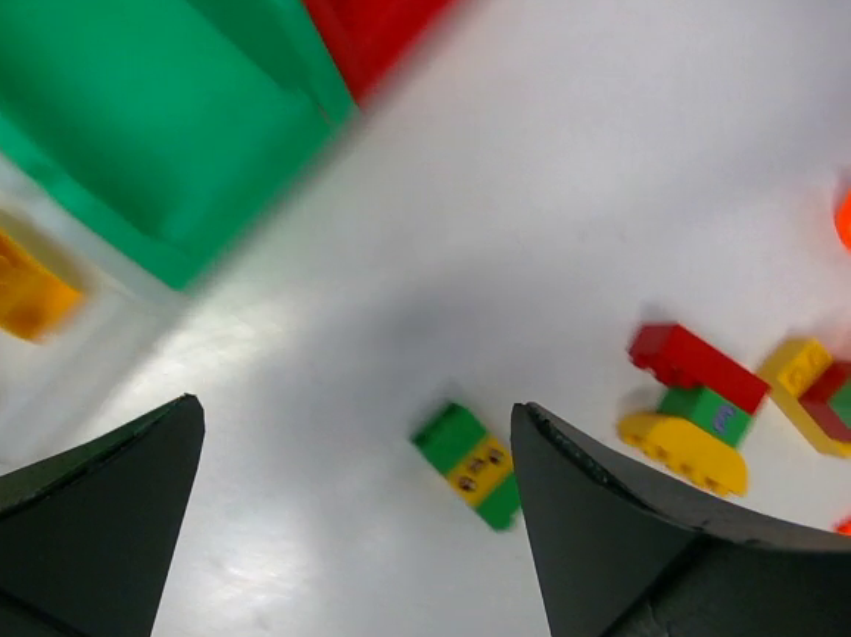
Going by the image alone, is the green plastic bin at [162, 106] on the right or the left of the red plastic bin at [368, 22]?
left
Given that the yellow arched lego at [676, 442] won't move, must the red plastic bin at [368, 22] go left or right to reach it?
right
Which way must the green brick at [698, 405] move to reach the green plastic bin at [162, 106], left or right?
left
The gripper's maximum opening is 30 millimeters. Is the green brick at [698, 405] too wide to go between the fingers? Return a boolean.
false
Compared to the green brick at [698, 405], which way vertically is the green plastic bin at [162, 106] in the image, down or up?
up
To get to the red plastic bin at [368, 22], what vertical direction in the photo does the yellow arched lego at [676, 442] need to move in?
up
